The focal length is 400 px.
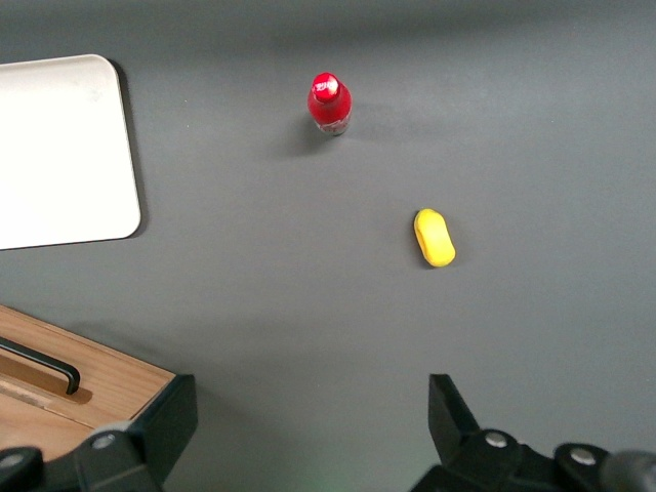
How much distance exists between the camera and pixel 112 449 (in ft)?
0.306

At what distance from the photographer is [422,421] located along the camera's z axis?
2.081 feet

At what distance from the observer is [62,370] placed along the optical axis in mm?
502

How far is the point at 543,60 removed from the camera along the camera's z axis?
0.552 meters

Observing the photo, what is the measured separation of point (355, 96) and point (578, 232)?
0.387 metres

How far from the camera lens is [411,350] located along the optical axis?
0.617 metres

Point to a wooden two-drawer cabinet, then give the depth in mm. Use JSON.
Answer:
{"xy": [62, 384], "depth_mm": 507}

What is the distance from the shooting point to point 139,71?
1.852 feet

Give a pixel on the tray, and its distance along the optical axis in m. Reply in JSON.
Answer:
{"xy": [62, 154], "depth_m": 0.582}

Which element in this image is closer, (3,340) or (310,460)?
(3,340)

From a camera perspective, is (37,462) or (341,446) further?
(341,446)

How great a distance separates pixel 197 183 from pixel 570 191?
55.2 cm

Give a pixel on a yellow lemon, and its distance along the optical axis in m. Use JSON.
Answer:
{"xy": [434, 237], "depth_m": 0.540}

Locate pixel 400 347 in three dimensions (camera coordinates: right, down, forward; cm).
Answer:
(10.6, 15.8, 61.7)

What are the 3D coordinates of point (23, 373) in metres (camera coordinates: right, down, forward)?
(-0.391, 0.161, 0.494)

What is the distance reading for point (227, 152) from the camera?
0.579m

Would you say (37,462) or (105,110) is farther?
(105,110)

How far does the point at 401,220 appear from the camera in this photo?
0.588 metres

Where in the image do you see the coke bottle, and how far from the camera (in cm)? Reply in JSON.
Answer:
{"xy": [330, 103], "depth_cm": 43.4}

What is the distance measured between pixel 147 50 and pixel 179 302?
0.373 m

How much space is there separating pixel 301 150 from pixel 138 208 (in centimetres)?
26.1
